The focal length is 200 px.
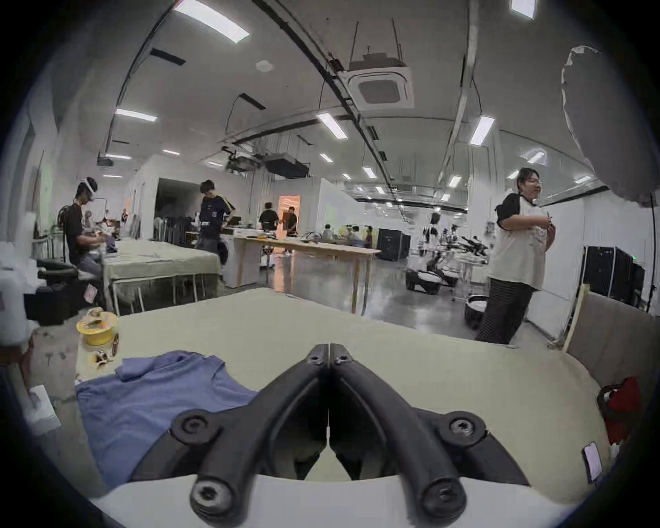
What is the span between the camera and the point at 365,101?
8.178ft

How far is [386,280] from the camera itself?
14.033 ft

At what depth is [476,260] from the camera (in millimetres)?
2973

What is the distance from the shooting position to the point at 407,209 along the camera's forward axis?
7.33 meters

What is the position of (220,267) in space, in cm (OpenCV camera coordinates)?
(-115.5, 3.4, 185.4)

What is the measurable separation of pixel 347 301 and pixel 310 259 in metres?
4.11

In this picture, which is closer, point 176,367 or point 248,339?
point 176,367

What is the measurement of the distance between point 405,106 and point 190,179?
264.88 inches

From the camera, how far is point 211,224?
2.33m

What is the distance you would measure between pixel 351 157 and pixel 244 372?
803.9cm

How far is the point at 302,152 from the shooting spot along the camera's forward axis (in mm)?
7168

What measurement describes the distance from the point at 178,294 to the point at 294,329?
1.85m

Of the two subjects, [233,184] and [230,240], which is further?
[233,184]

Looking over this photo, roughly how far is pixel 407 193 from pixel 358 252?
7.12 metres

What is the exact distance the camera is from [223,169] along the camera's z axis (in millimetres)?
6288

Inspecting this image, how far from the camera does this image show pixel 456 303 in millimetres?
2865

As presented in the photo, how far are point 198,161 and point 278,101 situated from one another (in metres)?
3.62

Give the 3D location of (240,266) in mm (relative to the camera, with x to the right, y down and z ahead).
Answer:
(-1207, 24, 2466)

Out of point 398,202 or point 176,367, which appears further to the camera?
point 398,202

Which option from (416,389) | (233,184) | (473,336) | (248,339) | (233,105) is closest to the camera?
(416,389)

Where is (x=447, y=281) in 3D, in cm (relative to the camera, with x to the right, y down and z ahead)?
(274.1, 39.5, 402.4)

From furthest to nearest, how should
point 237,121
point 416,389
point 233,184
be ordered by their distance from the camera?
1. point 233,184
2. point 237,121
3. point 416,389

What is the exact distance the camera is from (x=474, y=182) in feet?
14.02
